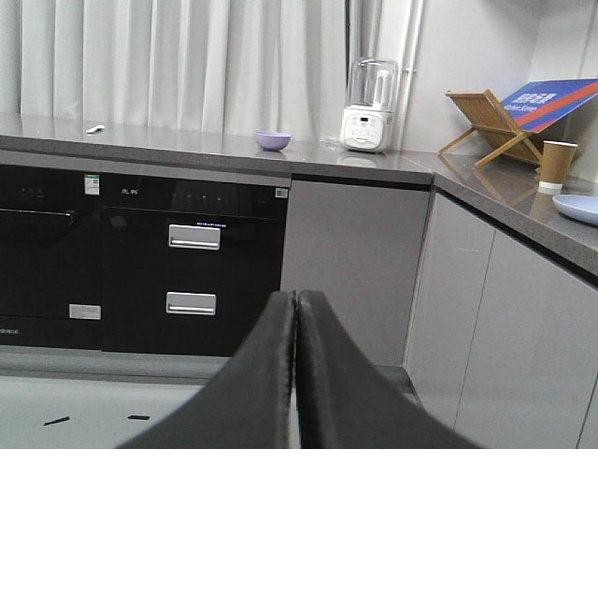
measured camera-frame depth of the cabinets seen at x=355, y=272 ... 1.59m
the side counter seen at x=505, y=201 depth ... 1.12m
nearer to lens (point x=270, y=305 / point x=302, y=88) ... point x=270, y=305
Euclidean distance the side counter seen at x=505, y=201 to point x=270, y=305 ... 1.14m
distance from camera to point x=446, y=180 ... 1.41m
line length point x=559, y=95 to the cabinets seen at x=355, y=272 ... 0.96m
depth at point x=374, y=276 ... 1.60m
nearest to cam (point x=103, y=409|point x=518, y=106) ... point x=103, y=409
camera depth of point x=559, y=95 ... 1.65m
